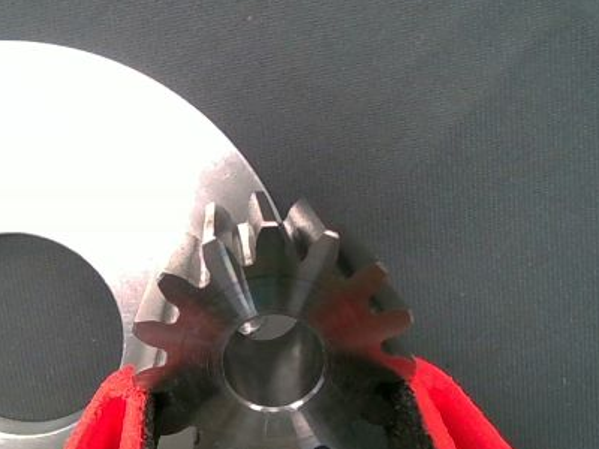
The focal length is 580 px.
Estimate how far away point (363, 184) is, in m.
0.14
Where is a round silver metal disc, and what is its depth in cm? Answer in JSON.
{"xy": [54, 142], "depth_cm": 12.9}
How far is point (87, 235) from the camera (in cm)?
13.2
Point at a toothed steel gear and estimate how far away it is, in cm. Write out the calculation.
Pixel: (277, 362)
Endpoints: (164, 273), (367, 414)
Size in the image = √((367 - 164)² + (414 - 273)²) = 247 px
Actual size ≈ 3.7 cm
Depth = focal length · actual size / size in the image = 580 · 3.7 / 247 = 8.7 cm
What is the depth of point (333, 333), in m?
0.08
